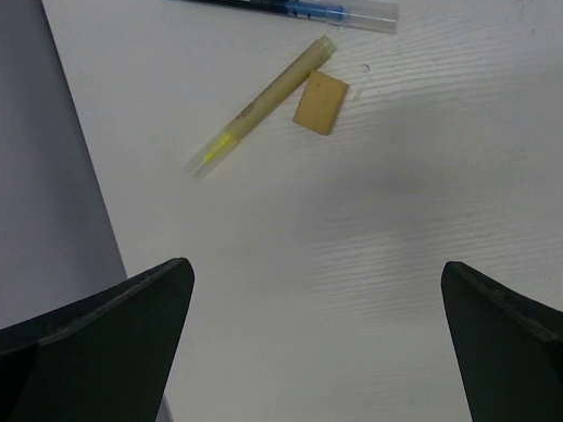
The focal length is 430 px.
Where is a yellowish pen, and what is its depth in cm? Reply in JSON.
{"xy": [321, 50], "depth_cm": 24.2}
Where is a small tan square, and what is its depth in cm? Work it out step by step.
Location: (323, 96)
Edges: (310, 129), (330, 77)
Span in the image = √((330 - 310)² + (129 - 77)²) = 56 px
Real span ≈ 3.1 cm
Depth = focal length · real span / span in the image = 430 · 3.1 / 56 = 23.8 cm
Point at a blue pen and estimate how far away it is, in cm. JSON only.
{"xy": [350, 12], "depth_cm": 24.0}
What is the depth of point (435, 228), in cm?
26.3
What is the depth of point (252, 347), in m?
0.304
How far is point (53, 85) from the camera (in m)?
0.289
